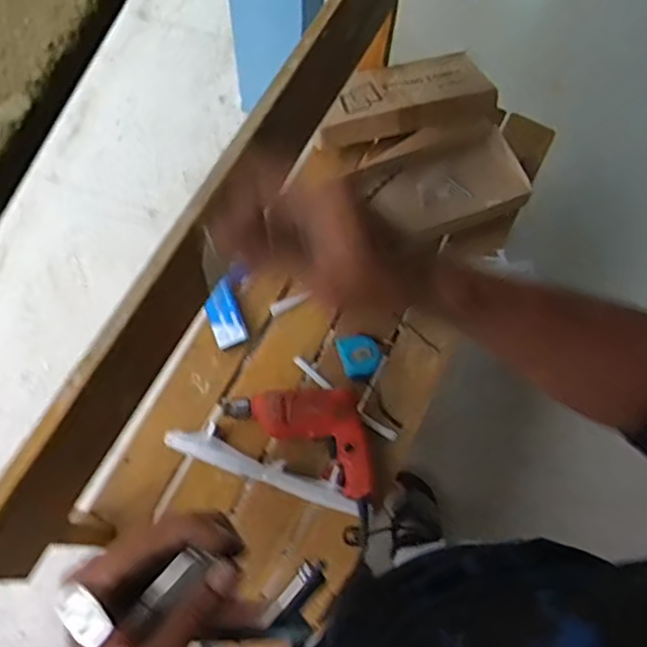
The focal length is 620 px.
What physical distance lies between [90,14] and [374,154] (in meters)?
1.398

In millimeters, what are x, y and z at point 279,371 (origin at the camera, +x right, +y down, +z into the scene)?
(-75, 82, 1062)

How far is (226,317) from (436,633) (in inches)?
28.35

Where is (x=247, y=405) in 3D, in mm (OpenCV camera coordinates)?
(-120, 129, 987)

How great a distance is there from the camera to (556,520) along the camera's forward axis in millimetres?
1379

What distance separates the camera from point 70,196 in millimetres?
1606

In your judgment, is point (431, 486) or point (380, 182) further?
point (431, 486)

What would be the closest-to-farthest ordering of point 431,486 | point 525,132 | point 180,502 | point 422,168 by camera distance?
point 180,502, point 422,168, point 525,132, point 431,486

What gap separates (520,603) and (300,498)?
597 millimetres

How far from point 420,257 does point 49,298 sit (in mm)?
1351

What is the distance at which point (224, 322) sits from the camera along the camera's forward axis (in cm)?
104.7

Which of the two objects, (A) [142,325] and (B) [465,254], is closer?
(A) [142,325]

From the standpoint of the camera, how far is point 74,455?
2.390 feet

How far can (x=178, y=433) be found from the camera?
971 millimetres

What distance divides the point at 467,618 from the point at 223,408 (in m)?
0.639

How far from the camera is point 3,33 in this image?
2027mm

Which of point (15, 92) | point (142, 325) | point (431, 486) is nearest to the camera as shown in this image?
point (142, 325)

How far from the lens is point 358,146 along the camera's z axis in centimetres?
114.5

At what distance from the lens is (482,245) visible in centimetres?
117.4

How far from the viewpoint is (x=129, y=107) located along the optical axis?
67.37 inches

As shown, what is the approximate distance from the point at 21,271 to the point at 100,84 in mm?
593

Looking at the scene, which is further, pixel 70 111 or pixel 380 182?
pixel 70 111

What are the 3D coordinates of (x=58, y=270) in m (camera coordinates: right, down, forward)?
(-0.655, -0.130, 1.537)
